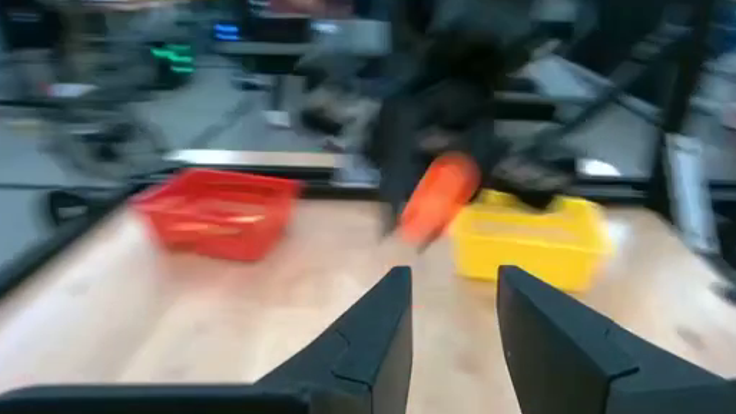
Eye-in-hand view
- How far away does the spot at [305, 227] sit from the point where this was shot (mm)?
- 585 mm
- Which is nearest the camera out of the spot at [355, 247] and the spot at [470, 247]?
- the spot at [470, 247]
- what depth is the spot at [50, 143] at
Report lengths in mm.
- 2376 mm
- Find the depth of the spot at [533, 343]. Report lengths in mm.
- 79 mm
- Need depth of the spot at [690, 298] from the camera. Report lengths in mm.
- 438 mm
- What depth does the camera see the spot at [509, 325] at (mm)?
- 91 mm
